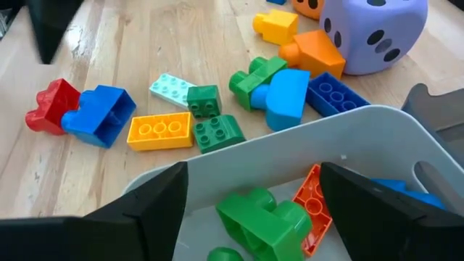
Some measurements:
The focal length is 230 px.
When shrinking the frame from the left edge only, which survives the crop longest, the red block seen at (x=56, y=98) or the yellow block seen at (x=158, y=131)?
The yellow block

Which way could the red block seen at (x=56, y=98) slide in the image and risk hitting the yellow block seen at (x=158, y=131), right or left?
Right

